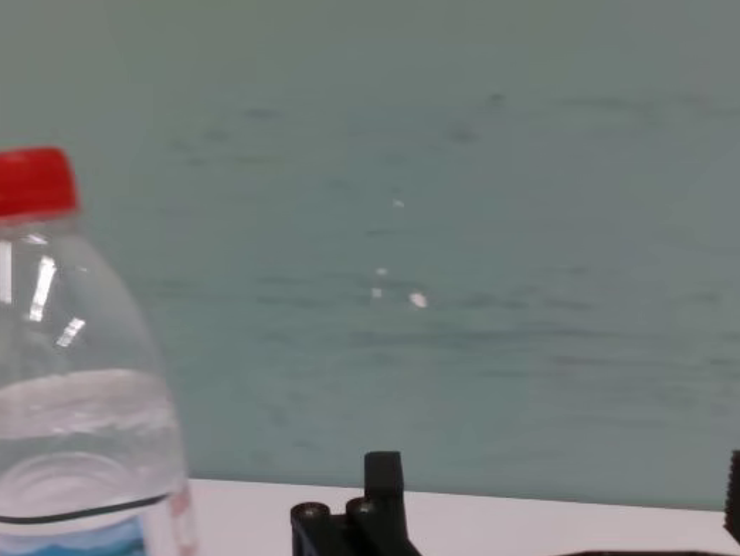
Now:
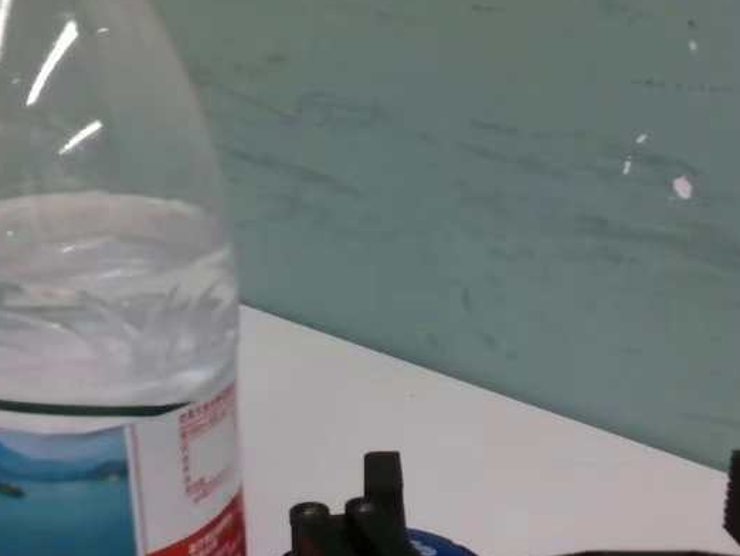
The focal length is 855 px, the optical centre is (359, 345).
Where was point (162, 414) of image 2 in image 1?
[157, 503]
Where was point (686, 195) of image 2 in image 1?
[423, 304]
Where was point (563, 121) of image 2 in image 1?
[323, 270]
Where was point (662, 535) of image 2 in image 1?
[479, 547]
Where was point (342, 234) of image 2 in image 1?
hidden
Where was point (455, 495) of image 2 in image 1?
out of view
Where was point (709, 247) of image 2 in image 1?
[449, 335]
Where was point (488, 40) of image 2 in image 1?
[252, 224]
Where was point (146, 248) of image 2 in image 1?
[127, 396]
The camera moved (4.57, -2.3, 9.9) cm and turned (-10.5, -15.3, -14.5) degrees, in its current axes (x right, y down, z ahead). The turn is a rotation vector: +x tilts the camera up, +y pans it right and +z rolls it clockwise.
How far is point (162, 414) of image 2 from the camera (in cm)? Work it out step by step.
Match in image 1: (157, 503)
Lens distortion: small
Corrected for the turn = (157, 503) rotated by (10.5, 15.3, 14.5) degrees = (376, 318)
Parallax in x = 376 − 162 = 214 px
Pixels from centre = 376 − 359 = 17 px
Depth = (focal length × move right − pixels from centre × move ahead) / parallax = (855 × 4.57 − 17 × 9.9) / 214 = (3907.35 − 168.3) / 214 = 3739.05 / 214 = 17.5 cm
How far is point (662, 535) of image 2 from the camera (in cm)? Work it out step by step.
Match in image 1: (479, 547)
Lens distortion: small
Corrected for the turn = (479, 547) rotated by (10.5, 15.3, 14.5) degrees = (679, 450)
Parallax in y = 450 − 535 = -85 px
Pixels from centre = 450 − 345 = 105 px
Depth = (focal length × move down − pixels from centre × move ahead) / parallax = (855 × (-2.3) − 105 × 9.9) / (-85) = (-1966.5 − 1039.5) / (-85) = -3006 / (-85) = 35.4 cm
